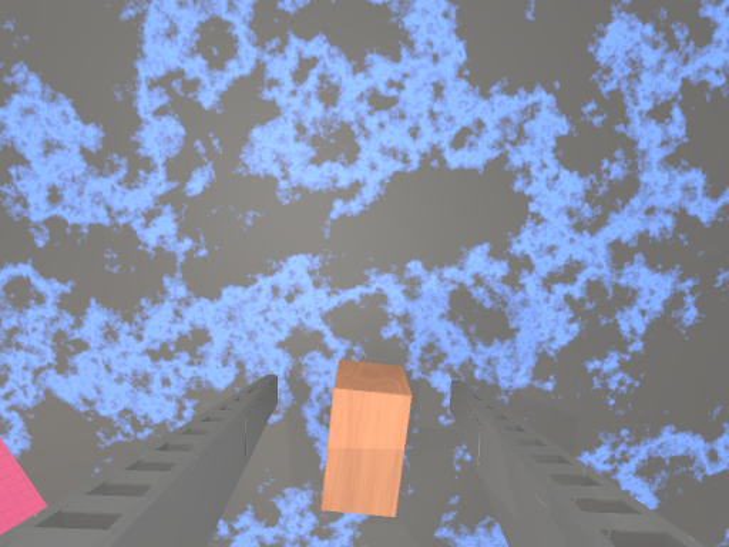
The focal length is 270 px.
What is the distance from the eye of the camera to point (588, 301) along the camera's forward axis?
0.144m

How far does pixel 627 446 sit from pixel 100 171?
0.320 meters

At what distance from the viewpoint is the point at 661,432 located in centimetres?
15.3

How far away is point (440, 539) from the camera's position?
160mm

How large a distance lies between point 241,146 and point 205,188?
0.028m

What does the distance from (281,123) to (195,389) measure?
0.486 feet

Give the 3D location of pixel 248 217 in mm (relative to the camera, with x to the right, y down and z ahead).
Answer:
(-60, -29, 139)

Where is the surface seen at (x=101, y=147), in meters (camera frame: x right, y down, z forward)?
(-0.131, -0.063, 0.134)

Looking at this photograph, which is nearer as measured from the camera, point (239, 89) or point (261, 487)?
point (239, 89)

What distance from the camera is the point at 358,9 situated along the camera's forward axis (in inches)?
5.05

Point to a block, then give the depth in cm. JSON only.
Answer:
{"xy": [366, 439], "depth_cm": 12.0}

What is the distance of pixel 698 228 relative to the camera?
140 millimetres

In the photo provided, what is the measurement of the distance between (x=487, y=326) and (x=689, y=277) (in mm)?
109

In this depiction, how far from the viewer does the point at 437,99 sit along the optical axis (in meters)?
0.133

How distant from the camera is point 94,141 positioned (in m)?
0.134

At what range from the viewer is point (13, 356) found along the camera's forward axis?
0.146 meters
